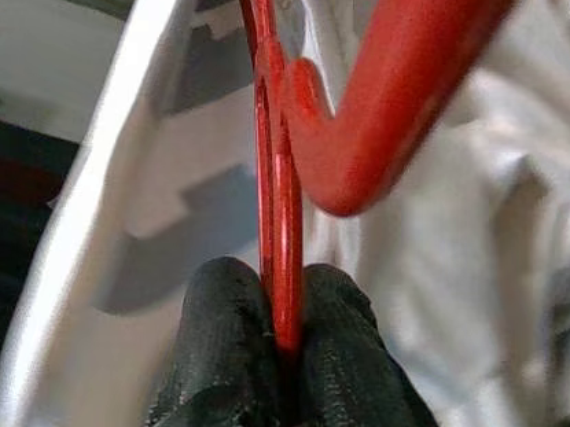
Prompt: Find the distance between point column 219, row 345 and the camera. Tell me briefly.
Response: That's 2.6 inches.

Prompt: Say how far point column 253, row 272 is from point column 219, row 345. Tell me briefly.
Response: approx 0.8 inches

Prompt: Find the depth of point column 253, row 272. Tell me briefly.
Response: I'd estimate 3.3 inches.

Prompt: Please report the distance between the lens and point column 539, row 37. Tell me briefly.
Response: 10.9 inches, roughly.

Prompt: Distance between point column 180, row 381 and point column 526, row 164 please
Tell me briefly.
Response: That's roughly 9.2 inches.

Prompt: Where along the depth axis is point column 526, row 164, counting from the camera? Tell me briefly.
Response: 10.2 inches, roughly.

Prompt: Checking: how far is point column 300, row 275 from point column 335, row 381? Tell me briefly.
Response: Approximately 0.7 inches.

Prompt: what is distance of point column 335, row 381 to the camera
Tell me briefly.
Response: 2.5 inches, roughly.

